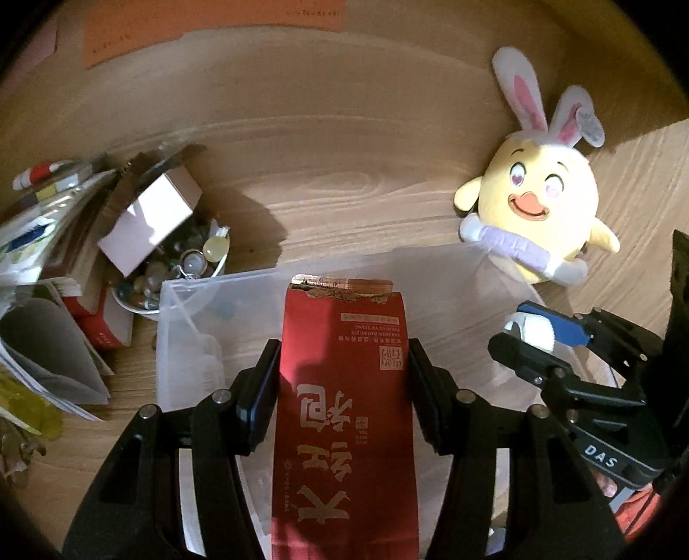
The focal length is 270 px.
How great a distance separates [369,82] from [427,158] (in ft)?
0.38

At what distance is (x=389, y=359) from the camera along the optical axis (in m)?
0.10

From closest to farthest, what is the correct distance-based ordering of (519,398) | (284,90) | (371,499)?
(371,499) → (284,90) → (519,398)

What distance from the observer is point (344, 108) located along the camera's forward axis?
0.640ft

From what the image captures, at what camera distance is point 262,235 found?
0.26 m

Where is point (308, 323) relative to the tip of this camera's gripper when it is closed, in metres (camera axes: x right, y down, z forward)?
(-0.015, -0.015, -0.018)

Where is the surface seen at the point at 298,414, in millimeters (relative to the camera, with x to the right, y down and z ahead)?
(-17, 50, 88)

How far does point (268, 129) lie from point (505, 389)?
0.31 m

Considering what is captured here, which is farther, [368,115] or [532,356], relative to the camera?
[368,115]

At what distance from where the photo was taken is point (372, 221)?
30.7 centimetres

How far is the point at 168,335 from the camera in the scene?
111 millimetres

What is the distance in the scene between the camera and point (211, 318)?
159 mm

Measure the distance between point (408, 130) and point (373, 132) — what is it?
0.129ft

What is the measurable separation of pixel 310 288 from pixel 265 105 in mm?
155

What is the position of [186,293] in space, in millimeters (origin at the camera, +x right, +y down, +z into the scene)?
(-91, 9, 133)

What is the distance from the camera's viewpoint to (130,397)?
0.14 m

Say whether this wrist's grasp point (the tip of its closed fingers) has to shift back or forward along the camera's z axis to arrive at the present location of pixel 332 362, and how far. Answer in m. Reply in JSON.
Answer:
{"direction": "back", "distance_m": 0.029}

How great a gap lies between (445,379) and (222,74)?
232 millimetres

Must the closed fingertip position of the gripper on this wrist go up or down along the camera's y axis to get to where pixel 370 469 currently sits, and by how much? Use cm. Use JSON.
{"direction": "down", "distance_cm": 3.4}

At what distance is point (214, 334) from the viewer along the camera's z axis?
173 millimetres

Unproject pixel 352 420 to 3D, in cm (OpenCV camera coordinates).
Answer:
(0.3, 5.2, 8.8)

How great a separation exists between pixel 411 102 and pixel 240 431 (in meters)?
0.27

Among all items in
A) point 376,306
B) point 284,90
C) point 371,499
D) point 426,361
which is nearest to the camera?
point 371,499

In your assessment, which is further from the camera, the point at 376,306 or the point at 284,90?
the point at 284,90

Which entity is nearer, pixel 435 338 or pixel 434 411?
pixel 434 411

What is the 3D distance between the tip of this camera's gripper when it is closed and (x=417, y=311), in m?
0.13

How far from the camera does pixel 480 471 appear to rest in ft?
0.15
